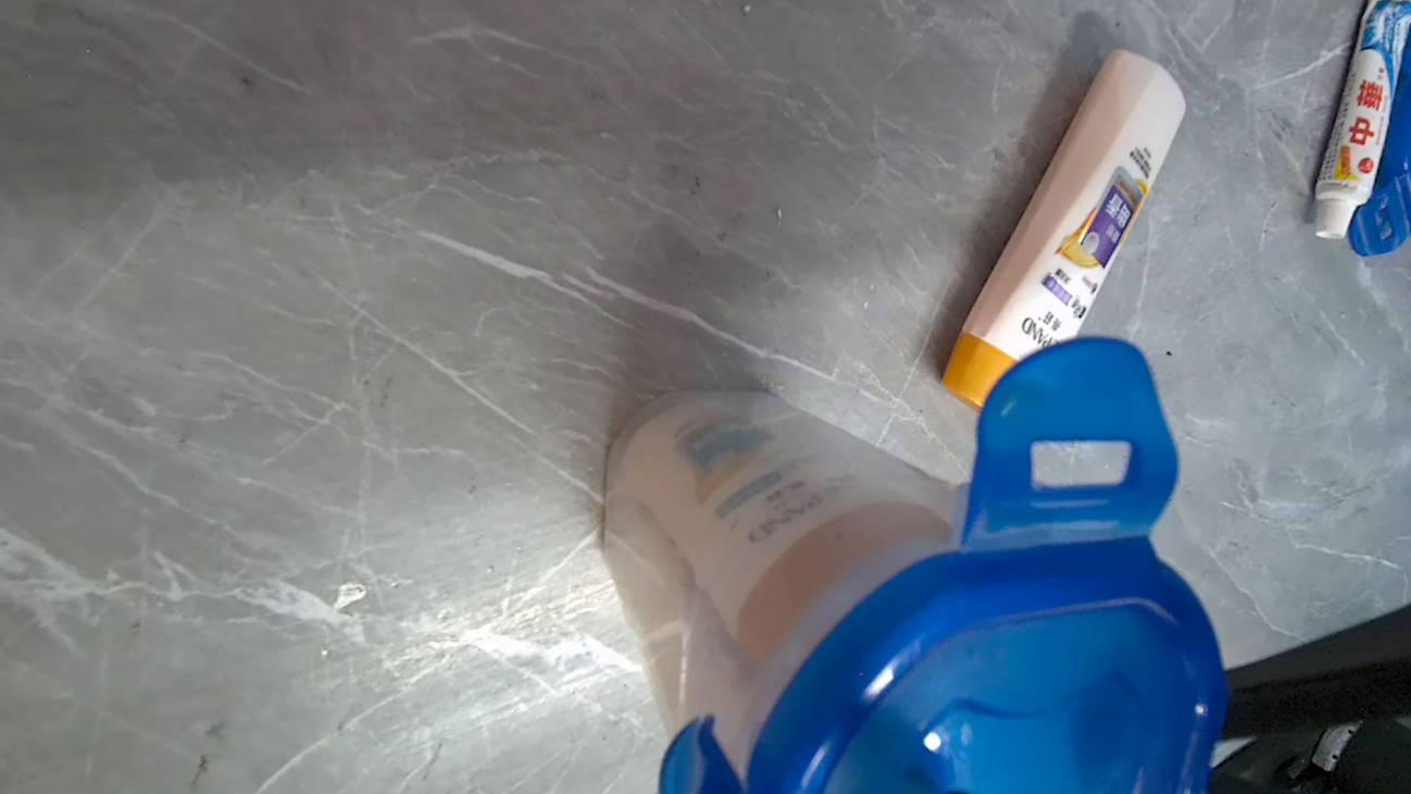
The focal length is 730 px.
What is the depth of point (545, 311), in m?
0.198
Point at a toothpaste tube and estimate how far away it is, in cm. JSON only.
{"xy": [1346, 182], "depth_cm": 30.9}
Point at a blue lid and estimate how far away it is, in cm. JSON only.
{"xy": [1020, 675], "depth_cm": 9.8}
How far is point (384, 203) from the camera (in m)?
0.177
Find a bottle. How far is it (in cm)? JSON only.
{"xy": [1034, 300], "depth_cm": 23.9}
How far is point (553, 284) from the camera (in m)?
0.197
